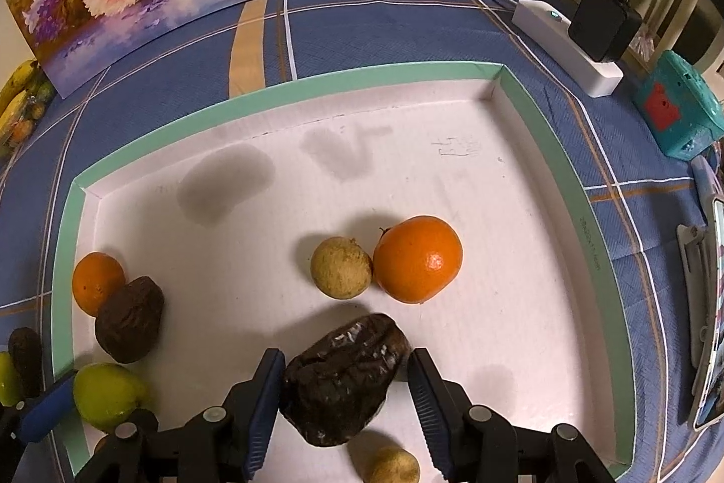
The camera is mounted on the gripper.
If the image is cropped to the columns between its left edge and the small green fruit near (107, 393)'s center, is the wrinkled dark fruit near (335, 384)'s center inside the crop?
No.
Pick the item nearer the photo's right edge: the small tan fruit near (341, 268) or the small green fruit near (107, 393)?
The small tan fruit.
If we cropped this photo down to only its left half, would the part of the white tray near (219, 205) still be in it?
Yes.
